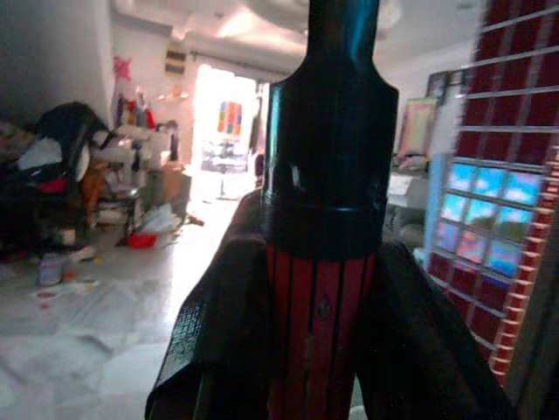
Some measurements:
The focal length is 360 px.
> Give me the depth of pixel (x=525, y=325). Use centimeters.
51.0 centimeters.
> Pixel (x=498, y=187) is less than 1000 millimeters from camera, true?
Yes.
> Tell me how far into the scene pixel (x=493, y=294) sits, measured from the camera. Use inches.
20.7 inches.
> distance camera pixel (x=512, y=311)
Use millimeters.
503 millimeters.
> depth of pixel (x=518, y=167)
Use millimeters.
508 millimeters.
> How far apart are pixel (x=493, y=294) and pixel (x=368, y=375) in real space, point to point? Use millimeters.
553 millimeters.
